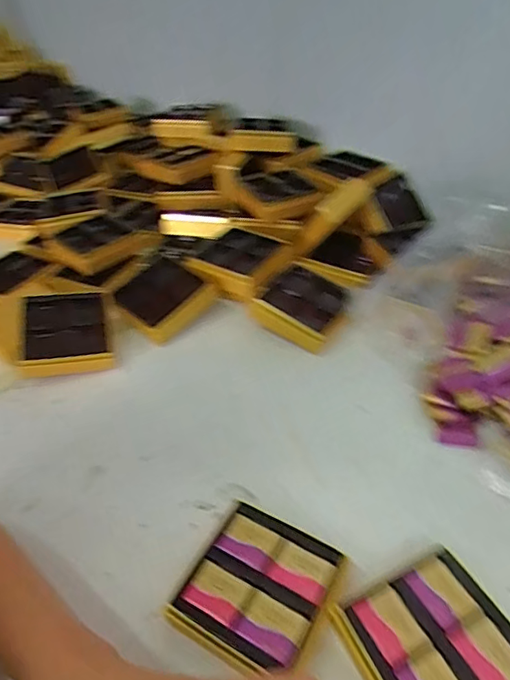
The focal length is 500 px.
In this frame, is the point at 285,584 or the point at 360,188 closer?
the point at 285,584

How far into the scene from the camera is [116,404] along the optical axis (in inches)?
20.35

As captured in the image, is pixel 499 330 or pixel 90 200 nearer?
pixel 499 330

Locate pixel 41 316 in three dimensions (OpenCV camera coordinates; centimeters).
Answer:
(-24.4, -2.7, 56.9)

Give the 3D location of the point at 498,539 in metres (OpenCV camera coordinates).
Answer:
(0.189, 0.155, 0.387)

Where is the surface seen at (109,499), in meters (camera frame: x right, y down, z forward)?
(-0.128, 0.140, 0.436)

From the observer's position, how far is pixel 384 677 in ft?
0.990

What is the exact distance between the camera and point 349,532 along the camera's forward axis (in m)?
0.401

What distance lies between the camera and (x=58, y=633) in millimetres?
282

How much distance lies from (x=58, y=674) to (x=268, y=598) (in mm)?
138

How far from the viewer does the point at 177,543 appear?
403 mm

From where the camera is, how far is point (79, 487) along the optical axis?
1.459 feet

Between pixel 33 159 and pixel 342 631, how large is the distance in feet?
3.295

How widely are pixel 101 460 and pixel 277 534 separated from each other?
185 millimetres

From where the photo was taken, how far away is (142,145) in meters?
0.994

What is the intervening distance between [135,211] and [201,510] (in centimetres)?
58.0

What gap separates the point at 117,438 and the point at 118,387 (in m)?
0.072

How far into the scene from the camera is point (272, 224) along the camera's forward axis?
0.698 metres

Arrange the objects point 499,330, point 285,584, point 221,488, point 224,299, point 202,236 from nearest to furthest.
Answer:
1. point 285,584
2. point 221,488
3. point 499,330
4. point 224,299
5. point 202,236

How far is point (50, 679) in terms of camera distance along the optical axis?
252mm

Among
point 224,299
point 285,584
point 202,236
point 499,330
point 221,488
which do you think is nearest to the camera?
point 285,584

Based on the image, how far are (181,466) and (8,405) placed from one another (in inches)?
8.37

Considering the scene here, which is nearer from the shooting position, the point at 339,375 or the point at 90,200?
the point at 339,375
